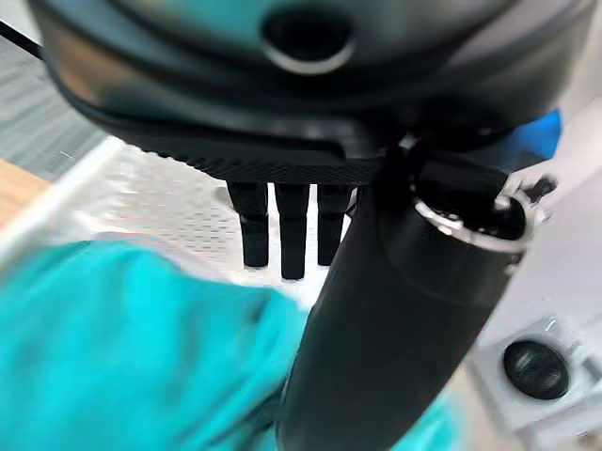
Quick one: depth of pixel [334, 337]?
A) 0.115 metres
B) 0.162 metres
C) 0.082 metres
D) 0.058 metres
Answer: C)
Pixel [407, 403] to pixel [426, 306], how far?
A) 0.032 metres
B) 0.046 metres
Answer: A)
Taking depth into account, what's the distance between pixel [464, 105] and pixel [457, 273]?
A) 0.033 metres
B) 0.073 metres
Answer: A)
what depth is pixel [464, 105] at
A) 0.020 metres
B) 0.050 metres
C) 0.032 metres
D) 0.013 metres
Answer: B)
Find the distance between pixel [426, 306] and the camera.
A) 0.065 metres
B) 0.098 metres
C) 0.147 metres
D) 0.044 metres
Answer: A)
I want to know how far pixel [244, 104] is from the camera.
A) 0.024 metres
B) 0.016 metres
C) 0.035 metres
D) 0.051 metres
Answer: D)
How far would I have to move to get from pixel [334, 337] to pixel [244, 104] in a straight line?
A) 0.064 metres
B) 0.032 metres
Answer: A)
